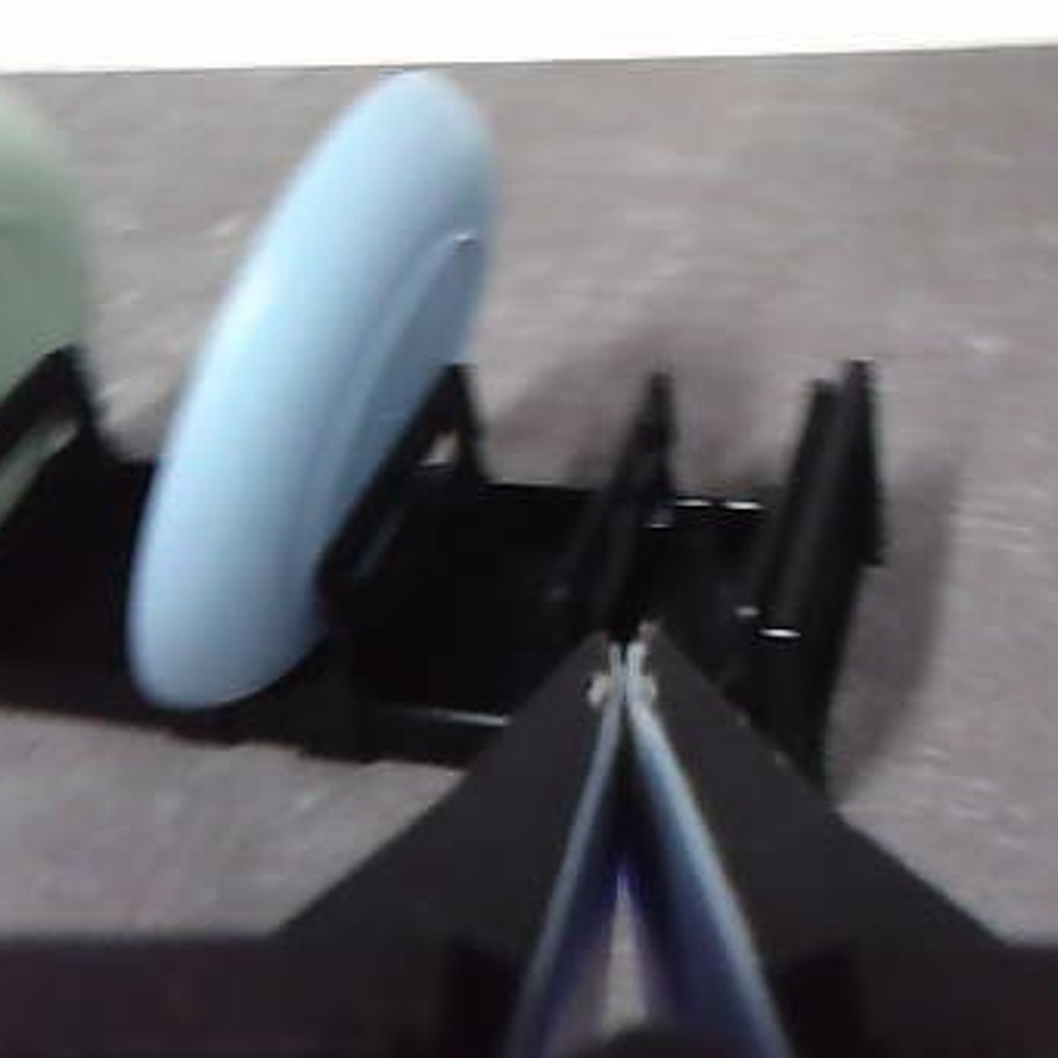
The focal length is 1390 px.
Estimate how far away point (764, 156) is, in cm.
70.0
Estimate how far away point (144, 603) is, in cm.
34.9
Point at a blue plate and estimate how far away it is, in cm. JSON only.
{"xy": [349, 302], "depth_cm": 34.3}
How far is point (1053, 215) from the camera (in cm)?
61.1
